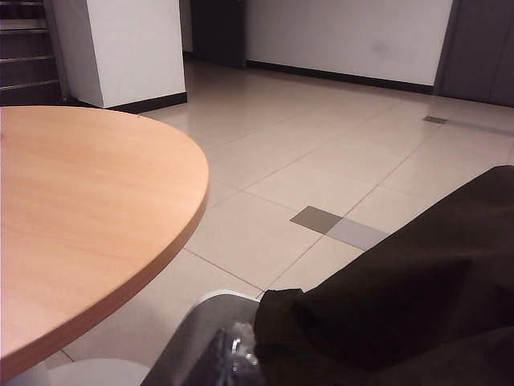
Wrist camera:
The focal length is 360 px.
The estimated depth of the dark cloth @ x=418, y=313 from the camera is 0.409 metres.
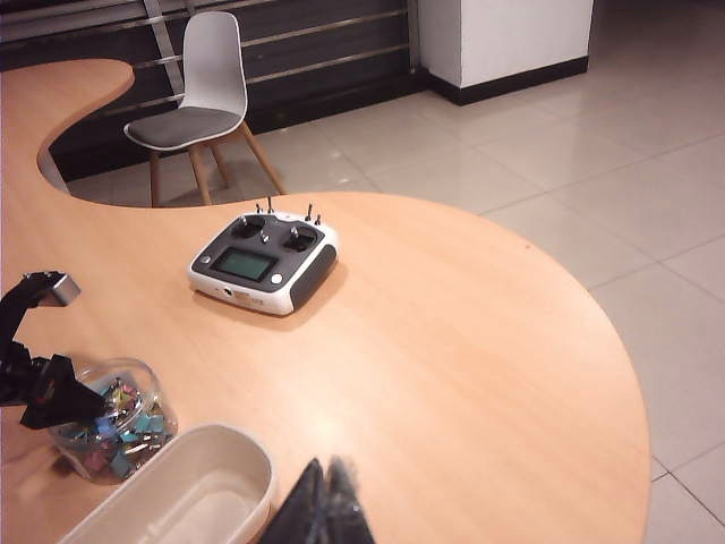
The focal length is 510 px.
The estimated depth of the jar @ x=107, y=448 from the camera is 0.456 metres.
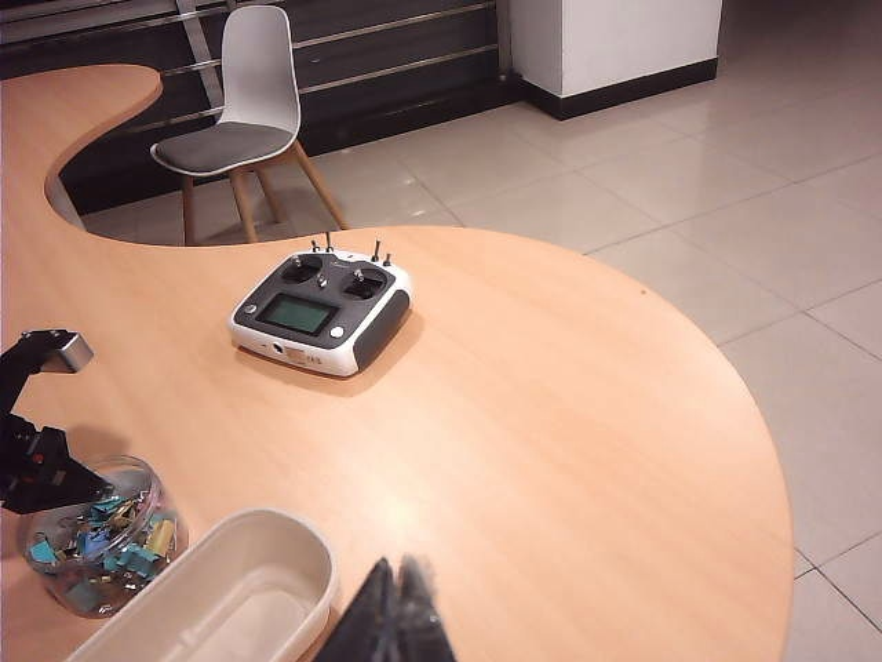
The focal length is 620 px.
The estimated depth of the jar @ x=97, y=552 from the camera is 0.433 metres.
